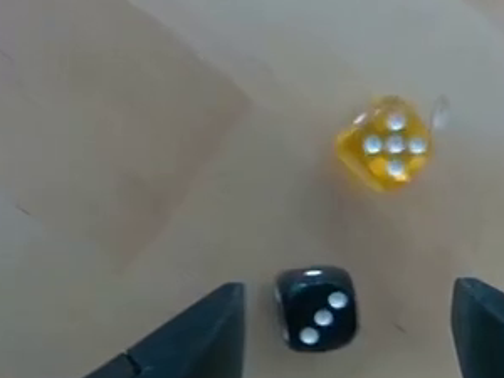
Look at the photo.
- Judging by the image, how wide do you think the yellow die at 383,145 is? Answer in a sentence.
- The true width of the yellow die at 383,145 is 16 millimeters.
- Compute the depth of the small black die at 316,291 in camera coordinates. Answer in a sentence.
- The z-distance from the camera to the small black die at 316,291 is 102 millimeters.
